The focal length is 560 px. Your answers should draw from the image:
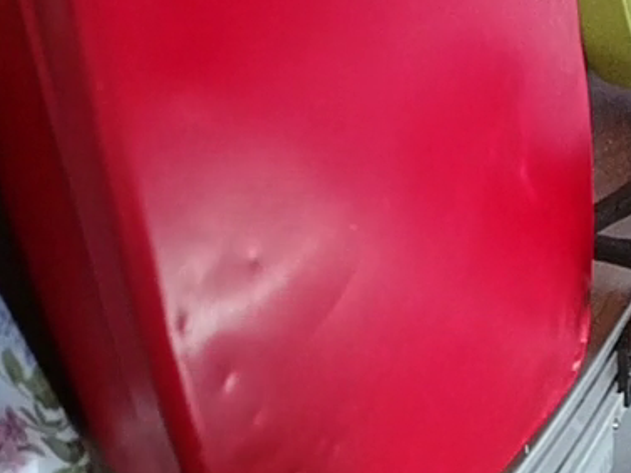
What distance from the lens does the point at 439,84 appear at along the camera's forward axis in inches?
4.65

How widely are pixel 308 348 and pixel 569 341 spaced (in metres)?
0.128

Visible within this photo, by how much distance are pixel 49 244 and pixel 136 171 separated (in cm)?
3.8

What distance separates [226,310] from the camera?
0.086 meters

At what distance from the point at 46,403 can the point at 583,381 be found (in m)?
0.363

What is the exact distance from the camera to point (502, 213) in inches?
5.49

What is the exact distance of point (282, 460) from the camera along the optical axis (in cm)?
9.6

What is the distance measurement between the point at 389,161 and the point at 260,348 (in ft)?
0.145

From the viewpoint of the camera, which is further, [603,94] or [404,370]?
[603,94]

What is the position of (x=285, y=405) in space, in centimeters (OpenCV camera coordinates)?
(-0.5, 3.0, 9.6)

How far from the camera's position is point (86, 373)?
0.110 metres

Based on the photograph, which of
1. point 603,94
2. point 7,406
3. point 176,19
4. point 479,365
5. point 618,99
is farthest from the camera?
point 618,99

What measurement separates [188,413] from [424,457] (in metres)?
0.070

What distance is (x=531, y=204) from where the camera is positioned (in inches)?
5.93

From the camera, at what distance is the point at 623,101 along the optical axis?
0.434 m

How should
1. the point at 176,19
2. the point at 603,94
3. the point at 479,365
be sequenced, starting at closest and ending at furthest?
the point at 176,19, the point at 479,365, the point at 603,94

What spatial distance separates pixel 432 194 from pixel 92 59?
74 mm

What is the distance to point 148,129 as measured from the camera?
0.249 feet

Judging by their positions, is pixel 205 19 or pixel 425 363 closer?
pixel 205 19

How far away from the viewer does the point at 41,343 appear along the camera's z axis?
12.3 cm

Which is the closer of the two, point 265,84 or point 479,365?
point 265,84

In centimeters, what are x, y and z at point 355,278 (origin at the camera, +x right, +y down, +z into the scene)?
(0.7, 0.8, 10.5)

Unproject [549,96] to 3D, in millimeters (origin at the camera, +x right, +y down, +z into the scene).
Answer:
(70, -43, 156)
